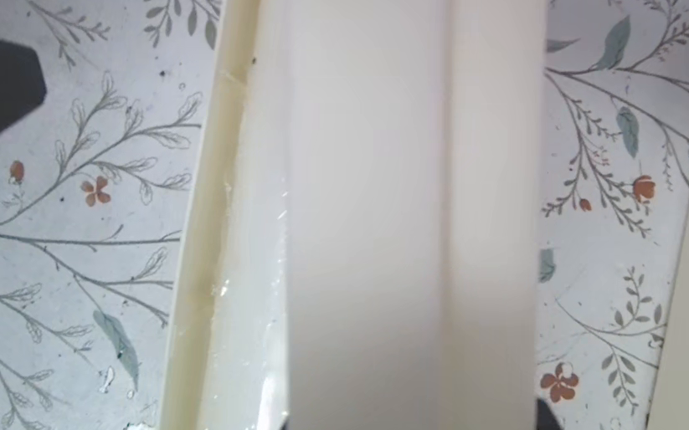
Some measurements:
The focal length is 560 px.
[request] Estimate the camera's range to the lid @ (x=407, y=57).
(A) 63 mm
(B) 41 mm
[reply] (A) 63 mm
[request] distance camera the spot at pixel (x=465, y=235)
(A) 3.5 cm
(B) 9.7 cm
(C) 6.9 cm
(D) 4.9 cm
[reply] (C) 6.9 cm
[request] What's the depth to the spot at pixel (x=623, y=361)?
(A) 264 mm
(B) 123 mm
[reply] (A) 264 mm
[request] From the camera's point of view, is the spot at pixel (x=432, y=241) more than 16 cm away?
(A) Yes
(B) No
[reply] (B) No
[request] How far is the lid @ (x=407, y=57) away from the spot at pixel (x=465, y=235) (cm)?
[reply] 2.1 cm
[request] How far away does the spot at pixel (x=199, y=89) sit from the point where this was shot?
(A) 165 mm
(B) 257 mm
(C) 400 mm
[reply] (B) 257 mm
